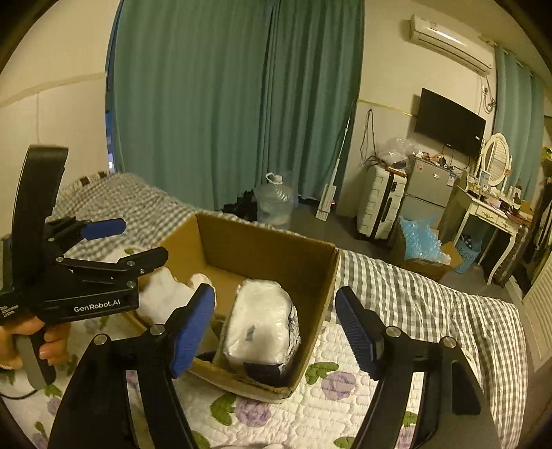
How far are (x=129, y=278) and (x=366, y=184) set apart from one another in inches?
72.12

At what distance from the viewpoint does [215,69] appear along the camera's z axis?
113.4 centimetres

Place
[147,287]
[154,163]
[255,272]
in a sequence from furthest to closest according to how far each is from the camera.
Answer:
1. [154,163]
2. [255,272]
3. [147,287]

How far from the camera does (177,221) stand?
19.25 inches

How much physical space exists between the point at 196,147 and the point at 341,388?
58.53 inches

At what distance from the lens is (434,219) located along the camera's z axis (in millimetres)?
1373

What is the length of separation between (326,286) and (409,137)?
6.283ft

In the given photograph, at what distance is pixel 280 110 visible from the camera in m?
1.880

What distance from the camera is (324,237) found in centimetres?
176.1

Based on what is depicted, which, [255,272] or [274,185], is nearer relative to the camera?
[255,272]

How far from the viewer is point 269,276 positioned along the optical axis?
332 millimetres

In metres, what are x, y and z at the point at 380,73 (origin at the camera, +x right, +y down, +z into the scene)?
(0.939, -1.415, 1.328)

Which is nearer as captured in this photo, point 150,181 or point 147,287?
point 147,287

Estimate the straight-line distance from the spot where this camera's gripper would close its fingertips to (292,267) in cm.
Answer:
17.6

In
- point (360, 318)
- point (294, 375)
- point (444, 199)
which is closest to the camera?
point (360, 318)

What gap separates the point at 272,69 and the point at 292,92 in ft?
1.037

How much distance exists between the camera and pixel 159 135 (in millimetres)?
991

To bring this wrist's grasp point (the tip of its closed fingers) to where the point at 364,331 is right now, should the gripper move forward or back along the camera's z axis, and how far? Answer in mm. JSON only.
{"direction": "back", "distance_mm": 50}

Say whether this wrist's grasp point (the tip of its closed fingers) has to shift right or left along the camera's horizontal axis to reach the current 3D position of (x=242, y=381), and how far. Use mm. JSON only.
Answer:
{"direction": "left", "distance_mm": 27}

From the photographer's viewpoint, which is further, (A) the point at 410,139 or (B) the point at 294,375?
(A) the point at 410,139

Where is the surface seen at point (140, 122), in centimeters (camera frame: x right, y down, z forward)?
(-70.0, -56.7, 83.6)

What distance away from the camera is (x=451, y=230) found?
1456mm

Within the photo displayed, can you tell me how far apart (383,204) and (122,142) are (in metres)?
1.760

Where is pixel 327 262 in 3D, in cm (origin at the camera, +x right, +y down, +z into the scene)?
(6.9, 4.1, 27.6)

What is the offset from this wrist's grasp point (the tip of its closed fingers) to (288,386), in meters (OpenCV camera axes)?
(0.009, 0.083, 0.004)

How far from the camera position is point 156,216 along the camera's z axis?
0.493 metres

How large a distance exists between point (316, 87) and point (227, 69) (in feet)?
2.826
